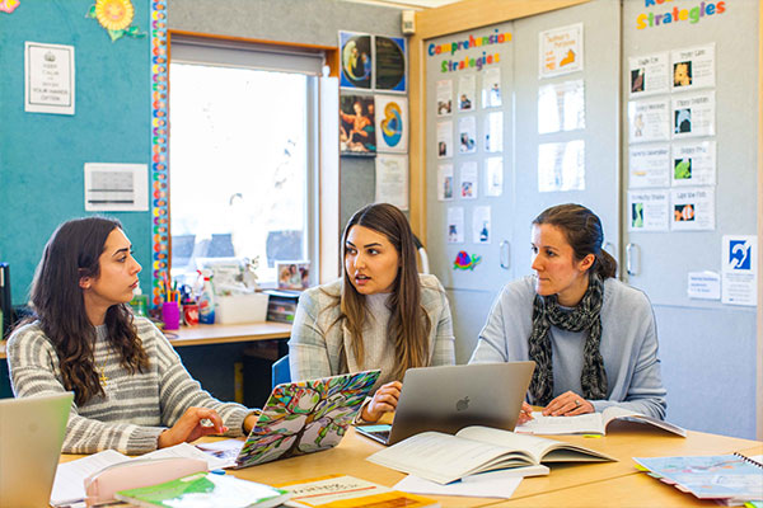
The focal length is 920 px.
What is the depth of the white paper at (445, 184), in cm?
463.7
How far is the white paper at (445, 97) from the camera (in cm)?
462.5
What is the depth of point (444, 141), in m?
4.63
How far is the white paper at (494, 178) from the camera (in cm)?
438.7
